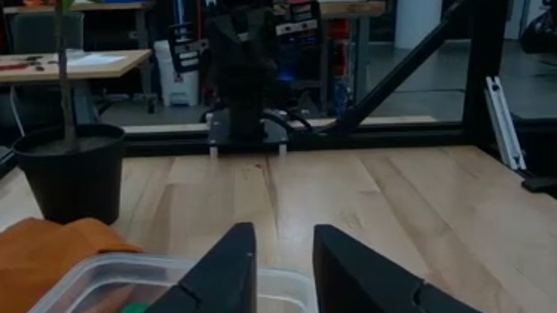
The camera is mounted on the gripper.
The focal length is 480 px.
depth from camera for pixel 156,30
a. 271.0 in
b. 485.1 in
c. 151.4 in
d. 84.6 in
c

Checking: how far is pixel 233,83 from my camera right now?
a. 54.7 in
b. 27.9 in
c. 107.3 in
b

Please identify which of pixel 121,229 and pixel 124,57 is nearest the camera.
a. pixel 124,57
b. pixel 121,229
b

